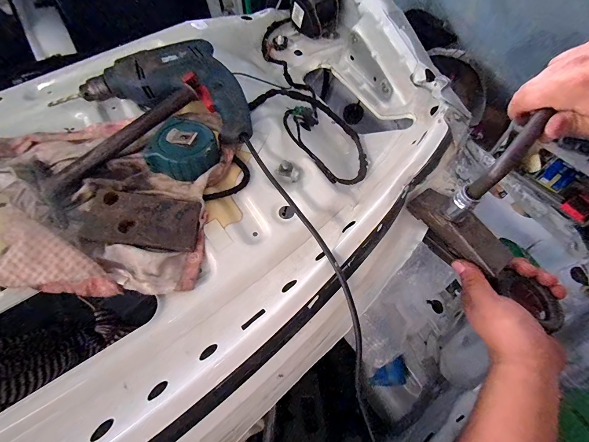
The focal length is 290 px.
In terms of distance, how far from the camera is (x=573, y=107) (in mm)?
275

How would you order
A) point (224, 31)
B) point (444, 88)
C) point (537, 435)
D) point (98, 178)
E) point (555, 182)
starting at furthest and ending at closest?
point (555, 182) → point (224, 31) → point (444, 88) → point (98, 178) → point (537, 435)

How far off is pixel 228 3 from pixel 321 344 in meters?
1.785

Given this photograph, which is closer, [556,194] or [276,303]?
[276,303]

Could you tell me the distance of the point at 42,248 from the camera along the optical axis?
29.9cm

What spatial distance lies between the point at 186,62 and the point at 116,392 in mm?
402

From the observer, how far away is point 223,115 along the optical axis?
38.5 centimetres

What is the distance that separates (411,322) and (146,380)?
630mm

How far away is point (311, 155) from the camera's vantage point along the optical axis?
39.9 cm

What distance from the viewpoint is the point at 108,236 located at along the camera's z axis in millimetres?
324

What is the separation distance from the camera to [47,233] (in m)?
0.306

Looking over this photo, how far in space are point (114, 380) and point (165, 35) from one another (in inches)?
22.26

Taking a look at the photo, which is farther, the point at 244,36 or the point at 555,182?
the point at 555,182

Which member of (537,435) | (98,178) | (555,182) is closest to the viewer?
(537,435)

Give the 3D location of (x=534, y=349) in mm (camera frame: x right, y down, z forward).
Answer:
(233, 125, 279)

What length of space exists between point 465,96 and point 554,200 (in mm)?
1021

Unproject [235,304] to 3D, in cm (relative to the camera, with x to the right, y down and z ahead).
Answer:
(-6.2, 8.9, 30.7)

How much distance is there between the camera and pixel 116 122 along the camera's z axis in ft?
1.404

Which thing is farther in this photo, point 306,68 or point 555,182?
point 555,182

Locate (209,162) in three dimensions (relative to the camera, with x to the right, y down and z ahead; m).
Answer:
(-0.105, -0.072, 0.354)

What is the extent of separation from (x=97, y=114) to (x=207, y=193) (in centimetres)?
23.8

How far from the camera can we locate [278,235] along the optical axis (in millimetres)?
345

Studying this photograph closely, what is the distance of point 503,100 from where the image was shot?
219.8 cm
